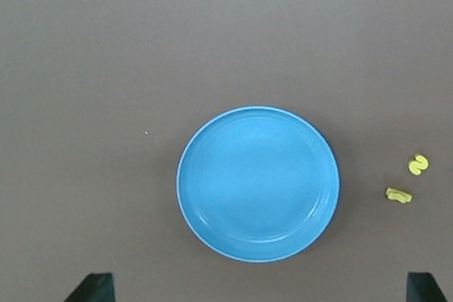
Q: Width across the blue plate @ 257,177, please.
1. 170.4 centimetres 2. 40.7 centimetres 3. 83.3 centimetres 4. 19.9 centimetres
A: 4.
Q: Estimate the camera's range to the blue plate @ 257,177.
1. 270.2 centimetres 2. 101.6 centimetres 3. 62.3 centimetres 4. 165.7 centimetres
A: 3.
